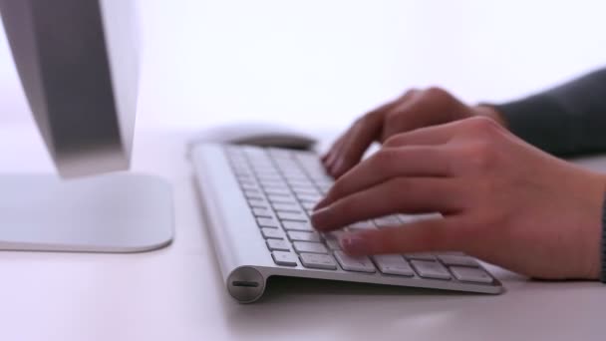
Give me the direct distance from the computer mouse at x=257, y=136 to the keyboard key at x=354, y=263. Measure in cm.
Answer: It comes to 34.5 centimetres.
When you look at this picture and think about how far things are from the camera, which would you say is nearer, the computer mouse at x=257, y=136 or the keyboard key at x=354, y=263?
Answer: Closer: the keyboard key
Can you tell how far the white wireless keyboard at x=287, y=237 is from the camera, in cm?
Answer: Somewhere near 48.9 centimetres.
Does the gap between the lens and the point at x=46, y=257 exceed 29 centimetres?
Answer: Yep.
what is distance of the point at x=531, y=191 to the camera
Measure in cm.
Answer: 48.1 centimetres or so.
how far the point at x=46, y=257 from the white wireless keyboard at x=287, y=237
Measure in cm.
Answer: 11.5 centimetres
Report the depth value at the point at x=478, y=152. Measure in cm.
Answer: It's about 48.5 centimetres away.
